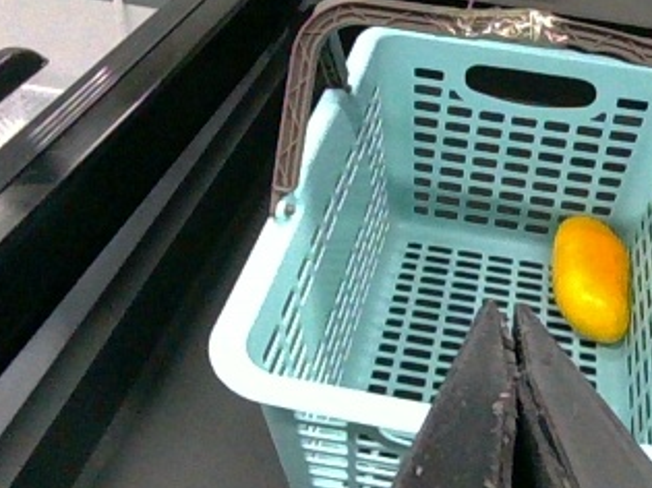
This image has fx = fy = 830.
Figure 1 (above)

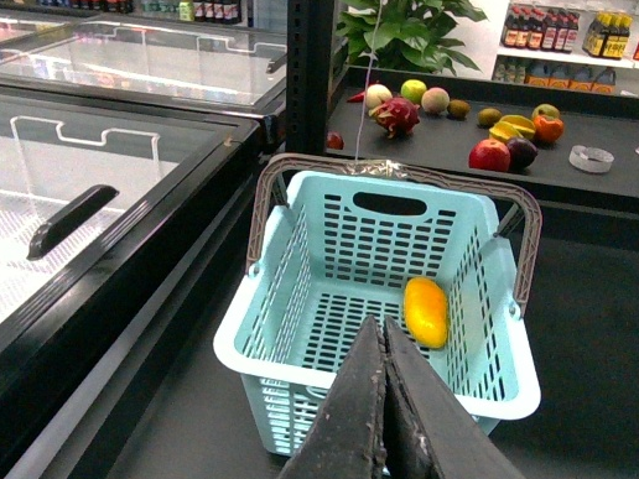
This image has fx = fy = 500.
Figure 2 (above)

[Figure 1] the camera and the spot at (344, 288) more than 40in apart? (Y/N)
N
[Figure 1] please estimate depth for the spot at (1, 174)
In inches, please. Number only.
22.5
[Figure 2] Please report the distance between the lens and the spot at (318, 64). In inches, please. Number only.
36.7
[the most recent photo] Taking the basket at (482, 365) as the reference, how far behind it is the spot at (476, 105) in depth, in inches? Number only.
43.4
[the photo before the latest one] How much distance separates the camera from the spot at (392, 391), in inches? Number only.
24.5
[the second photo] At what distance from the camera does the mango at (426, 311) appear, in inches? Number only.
27.5
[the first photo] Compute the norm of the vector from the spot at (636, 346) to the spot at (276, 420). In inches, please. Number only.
12.1
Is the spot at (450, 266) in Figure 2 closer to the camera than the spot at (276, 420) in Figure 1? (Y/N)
N
